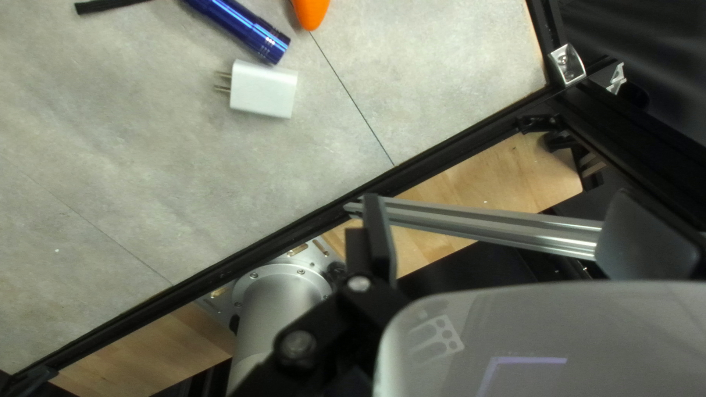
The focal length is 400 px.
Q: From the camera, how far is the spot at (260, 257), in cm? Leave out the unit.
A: 46.2
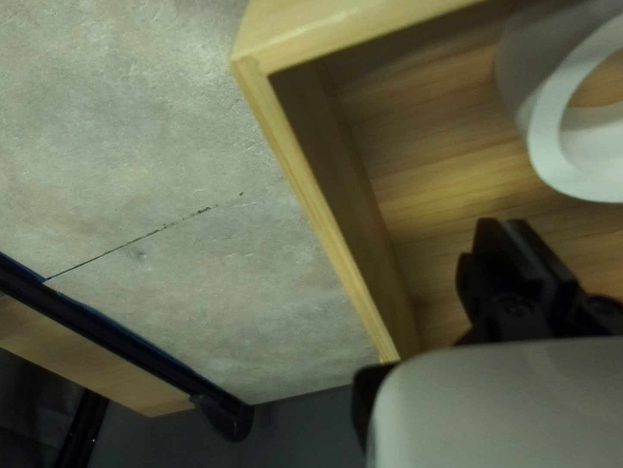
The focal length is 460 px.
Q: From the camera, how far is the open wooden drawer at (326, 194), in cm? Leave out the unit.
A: 11.3
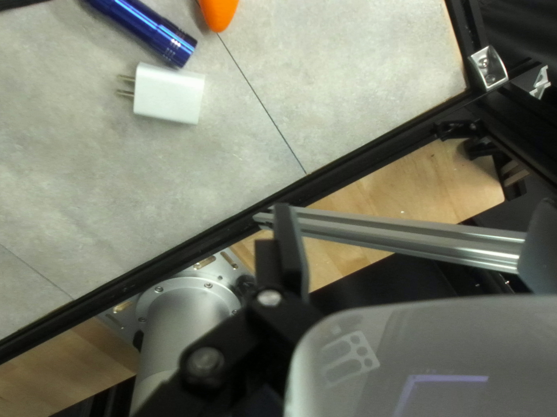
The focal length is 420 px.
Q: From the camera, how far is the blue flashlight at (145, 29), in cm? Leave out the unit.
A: 30.0
